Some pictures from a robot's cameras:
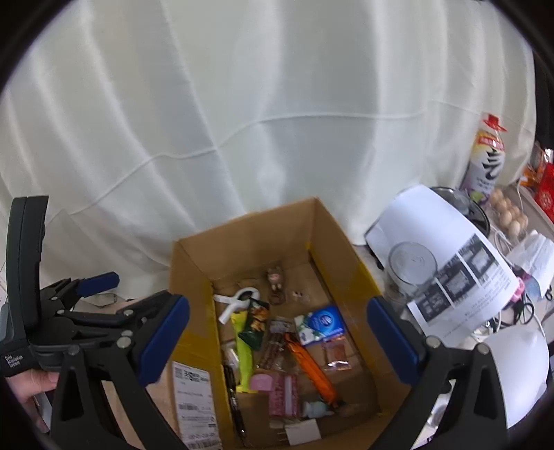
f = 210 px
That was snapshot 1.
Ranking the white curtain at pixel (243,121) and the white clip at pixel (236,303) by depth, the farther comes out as the white clip.
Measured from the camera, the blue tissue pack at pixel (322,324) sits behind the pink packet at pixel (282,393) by 74 mm.
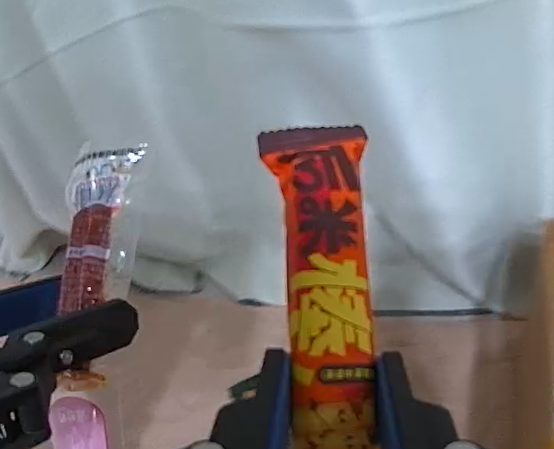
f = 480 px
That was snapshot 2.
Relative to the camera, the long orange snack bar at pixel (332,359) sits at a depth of 114 mm.
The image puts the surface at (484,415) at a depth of 316 mm.
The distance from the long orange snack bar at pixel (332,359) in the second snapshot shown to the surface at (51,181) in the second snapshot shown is 369 mm.
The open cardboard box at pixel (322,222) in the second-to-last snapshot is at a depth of 315 mm.
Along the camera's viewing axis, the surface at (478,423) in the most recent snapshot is 313 mm out.
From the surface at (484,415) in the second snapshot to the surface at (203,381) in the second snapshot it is 239 mm.
